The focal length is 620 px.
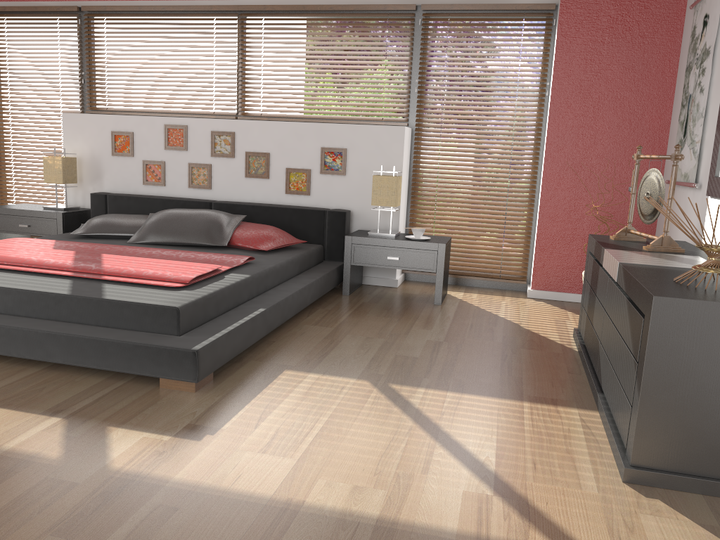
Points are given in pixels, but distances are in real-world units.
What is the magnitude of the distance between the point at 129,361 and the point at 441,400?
1.29 meters

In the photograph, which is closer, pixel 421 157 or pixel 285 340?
pixel 285 340

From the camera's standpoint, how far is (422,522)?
1711 millimetres

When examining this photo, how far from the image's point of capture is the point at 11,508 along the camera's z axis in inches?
66.0

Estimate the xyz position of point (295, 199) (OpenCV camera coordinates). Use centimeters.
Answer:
(-50, -55, 484)

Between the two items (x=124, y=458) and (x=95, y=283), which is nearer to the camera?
(x=124, y=458)

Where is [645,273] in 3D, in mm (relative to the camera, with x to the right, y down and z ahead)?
(1040, 14, 2274)

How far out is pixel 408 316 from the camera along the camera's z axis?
392cm

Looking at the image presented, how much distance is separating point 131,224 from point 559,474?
3.46 metres

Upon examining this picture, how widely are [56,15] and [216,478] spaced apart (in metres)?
4.97

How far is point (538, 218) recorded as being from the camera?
453cm

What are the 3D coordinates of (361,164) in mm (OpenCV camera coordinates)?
(8, -788, 4672)

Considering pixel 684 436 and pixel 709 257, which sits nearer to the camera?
pixel 684 436

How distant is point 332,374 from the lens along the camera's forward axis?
111 inches

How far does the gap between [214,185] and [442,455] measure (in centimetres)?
347

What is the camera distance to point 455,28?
4630mm

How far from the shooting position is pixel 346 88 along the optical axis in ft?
16.1

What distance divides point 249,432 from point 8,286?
1465mm

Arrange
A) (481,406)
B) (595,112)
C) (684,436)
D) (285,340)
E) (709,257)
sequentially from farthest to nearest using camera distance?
(595,112) > (285,340) > (481,406) > (709,257) > (684,436)

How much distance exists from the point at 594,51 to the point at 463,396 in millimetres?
2848

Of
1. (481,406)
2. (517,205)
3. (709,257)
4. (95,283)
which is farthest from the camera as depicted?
(517,205)

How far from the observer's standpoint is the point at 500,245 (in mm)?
4799

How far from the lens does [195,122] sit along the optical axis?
4929 millimetres
